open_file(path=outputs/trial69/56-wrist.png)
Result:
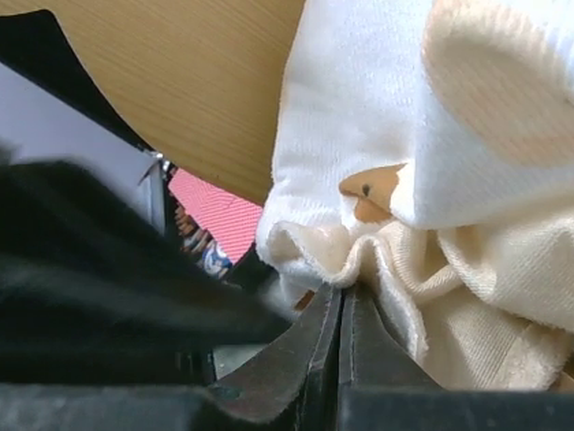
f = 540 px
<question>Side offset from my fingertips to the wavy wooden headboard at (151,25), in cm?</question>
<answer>left 6.3</answer>
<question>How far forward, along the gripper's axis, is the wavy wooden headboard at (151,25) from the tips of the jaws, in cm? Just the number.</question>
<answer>7.4</answer>
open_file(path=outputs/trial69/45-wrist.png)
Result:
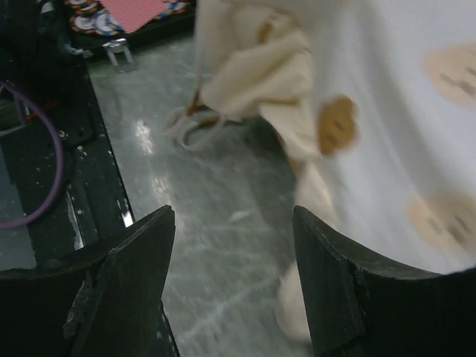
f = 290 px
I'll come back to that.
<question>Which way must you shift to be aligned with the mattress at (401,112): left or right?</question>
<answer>right</answer>
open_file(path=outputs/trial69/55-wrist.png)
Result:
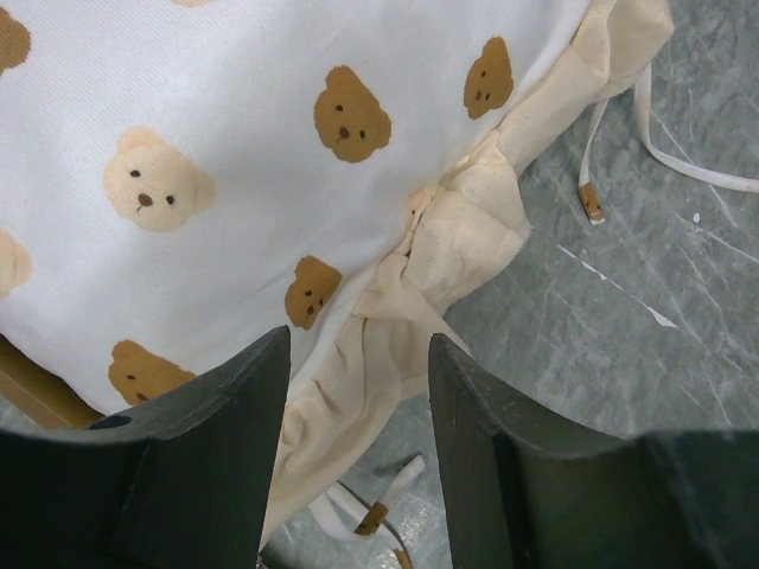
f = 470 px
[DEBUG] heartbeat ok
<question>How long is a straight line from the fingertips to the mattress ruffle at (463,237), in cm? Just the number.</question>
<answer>11.2</answer>
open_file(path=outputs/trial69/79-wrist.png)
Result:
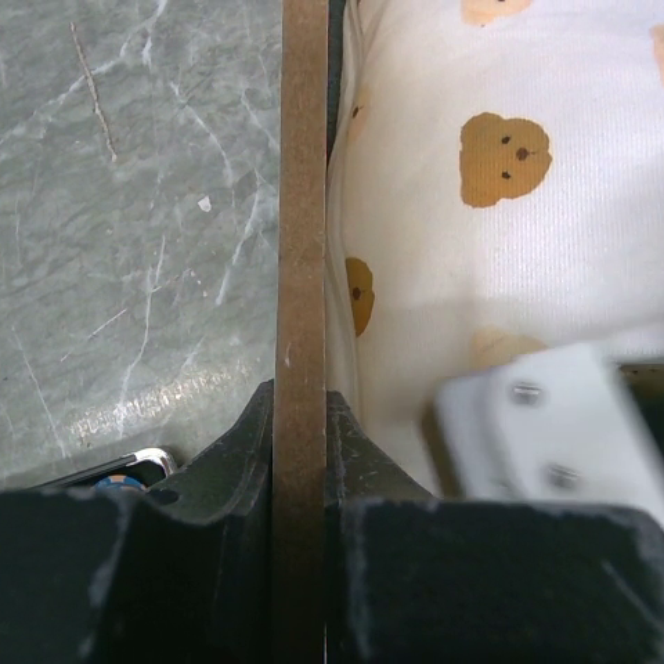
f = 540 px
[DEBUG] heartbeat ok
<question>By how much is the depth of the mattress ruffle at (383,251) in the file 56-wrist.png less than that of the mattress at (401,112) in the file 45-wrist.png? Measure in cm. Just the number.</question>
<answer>2.5</answer>
